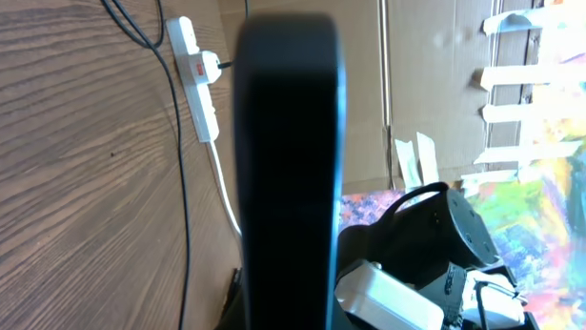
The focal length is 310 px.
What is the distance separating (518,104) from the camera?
3.086 feet

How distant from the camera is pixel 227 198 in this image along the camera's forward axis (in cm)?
64.9

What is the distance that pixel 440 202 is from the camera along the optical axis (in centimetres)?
21.0

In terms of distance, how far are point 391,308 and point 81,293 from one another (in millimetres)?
246

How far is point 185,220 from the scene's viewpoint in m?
0.452

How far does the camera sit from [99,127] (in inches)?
11.69

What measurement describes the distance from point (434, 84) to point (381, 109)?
0.166 m

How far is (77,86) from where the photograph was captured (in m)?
0.275

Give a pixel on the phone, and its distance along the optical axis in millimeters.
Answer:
[289,157], 45 millimeters

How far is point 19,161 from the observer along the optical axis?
0.689 feet

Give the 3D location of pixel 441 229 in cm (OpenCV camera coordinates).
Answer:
(9.8, 4.2, 20.3)

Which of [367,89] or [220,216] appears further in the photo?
[367,89]

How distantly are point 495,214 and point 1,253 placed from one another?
4.169 ft

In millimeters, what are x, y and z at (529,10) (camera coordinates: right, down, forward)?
(643, -421, 841)

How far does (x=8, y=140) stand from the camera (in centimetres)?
20.4

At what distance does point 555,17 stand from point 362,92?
0.550 m

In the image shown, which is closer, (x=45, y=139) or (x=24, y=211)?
(x=24, y=211)

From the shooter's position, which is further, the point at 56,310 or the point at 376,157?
the point at 376,157
